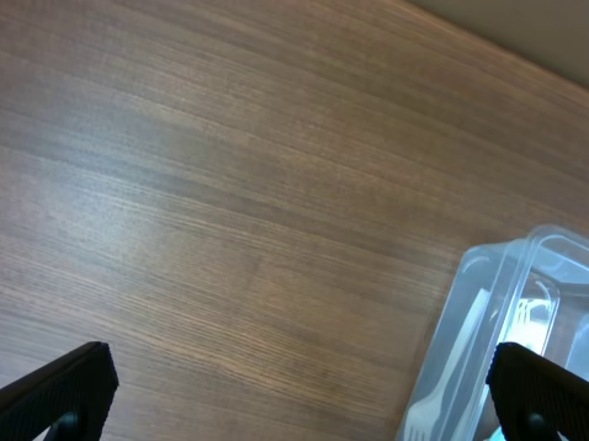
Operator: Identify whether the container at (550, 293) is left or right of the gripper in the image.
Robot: Right
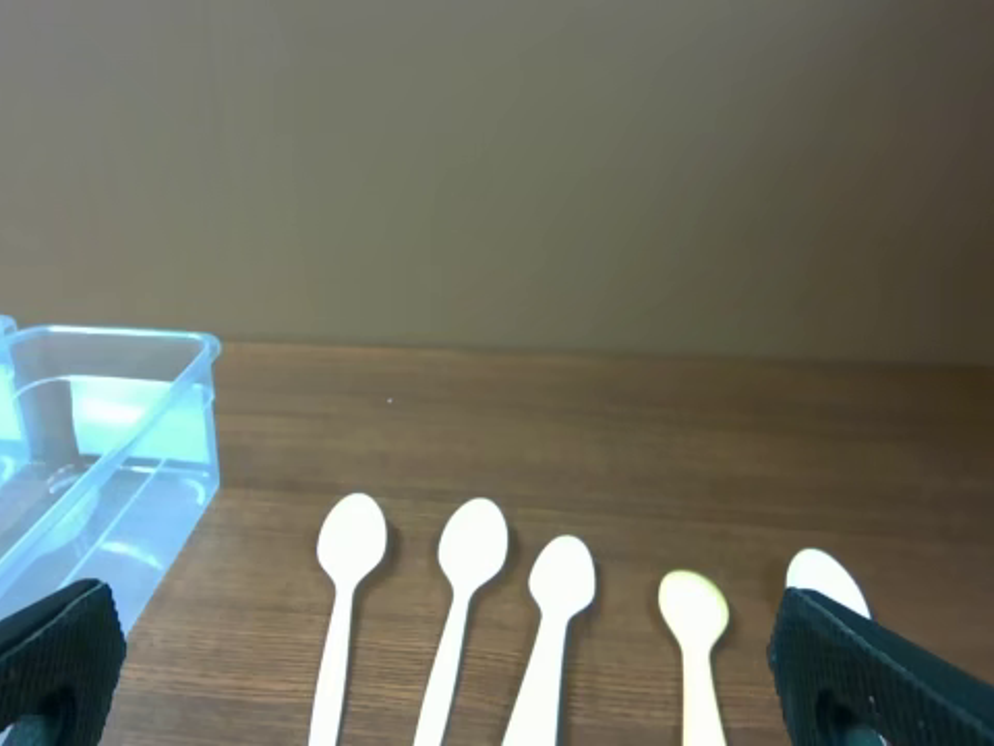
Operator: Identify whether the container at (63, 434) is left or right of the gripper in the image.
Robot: Left
